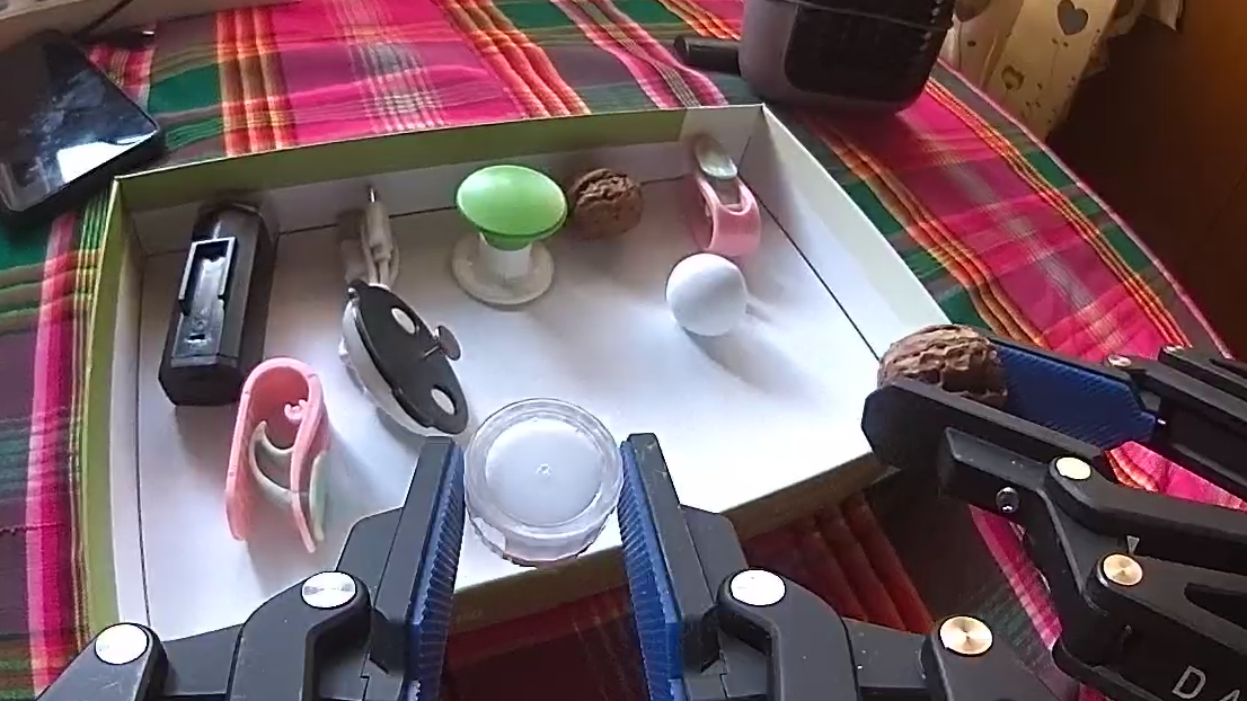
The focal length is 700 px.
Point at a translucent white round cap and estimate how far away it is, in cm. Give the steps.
Location: (541, 467)
Edges: (542, 399), (542, 562)
Span in the image = 562 - 399 = 163 px
Actual span ≈ 2.9 cm
Distance from the camera = focal length · actual span / span in the image = 700 · 2.9 / 163 = 12.5 cm
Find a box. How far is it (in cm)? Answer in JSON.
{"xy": [754, 416], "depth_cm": 20.1}
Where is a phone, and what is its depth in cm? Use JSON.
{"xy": [46, 125], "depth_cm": 24.4}
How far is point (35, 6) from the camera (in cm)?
29.4
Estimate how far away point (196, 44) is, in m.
0.312
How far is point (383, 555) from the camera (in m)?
0.087
